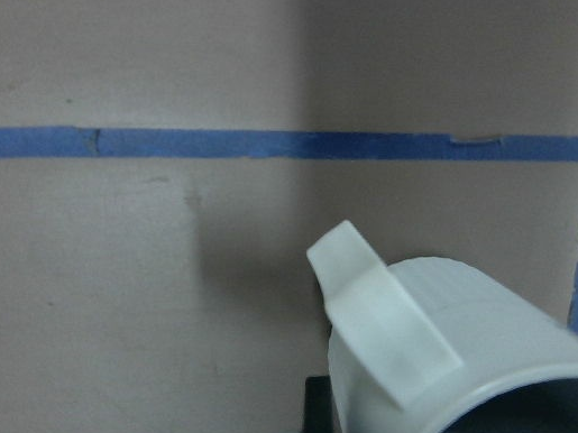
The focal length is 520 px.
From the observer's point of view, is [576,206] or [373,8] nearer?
[373,8]

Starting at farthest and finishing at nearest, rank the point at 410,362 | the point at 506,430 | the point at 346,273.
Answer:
the point at 506,430 → the point at 346,273 → the point at 410,362

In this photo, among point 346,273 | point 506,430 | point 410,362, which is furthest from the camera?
point 506,430

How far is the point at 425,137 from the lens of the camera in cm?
19.1

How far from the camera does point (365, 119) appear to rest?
0.187 meters

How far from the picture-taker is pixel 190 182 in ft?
0.612

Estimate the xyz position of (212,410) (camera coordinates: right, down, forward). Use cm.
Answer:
(-3.0, 7.7, 20.6)

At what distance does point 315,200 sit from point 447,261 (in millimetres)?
57

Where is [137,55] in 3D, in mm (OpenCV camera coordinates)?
(-50, -53, 176)

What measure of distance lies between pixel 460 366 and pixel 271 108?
10.8 cm

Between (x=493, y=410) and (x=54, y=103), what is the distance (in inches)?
7.52

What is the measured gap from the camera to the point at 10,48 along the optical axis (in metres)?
0.173

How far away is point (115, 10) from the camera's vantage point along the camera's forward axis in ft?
0.567

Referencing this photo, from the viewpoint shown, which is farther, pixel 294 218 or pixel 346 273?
pixel 294 218

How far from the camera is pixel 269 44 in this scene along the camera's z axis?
179 mm

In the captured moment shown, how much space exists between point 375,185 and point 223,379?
0.096 metres

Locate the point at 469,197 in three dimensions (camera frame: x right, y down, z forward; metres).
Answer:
(0.070, -0.007, 0.197)

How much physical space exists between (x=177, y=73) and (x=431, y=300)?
0.113m

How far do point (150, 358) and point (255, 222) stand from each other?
66 mm

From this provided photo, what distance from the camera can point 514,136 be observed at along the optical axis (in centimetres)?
19.3

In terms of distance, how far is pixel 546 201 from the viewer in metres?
0.200

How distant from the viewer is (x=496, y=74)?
0.188m
